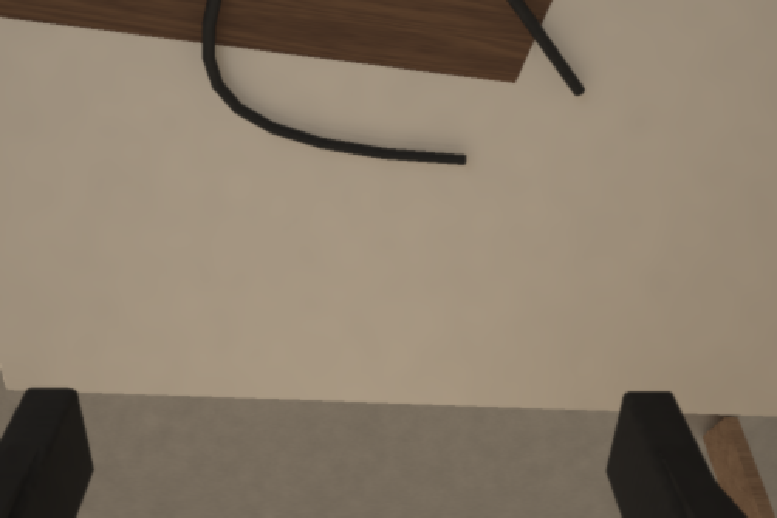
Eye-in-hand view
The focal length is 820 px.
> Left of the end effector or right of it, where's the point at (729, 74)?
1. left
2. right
2. right
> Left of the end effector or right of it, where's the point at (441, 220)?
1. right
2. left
1. right
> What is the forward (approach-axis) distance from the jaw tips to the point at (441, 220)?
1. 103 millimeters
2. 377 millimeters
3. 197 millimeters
2. 377 millimeters
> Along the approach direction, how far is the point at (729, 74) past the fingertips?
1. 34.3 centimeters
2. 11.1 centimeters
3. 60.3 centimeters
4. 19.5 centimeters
1. 34.3 centimeters
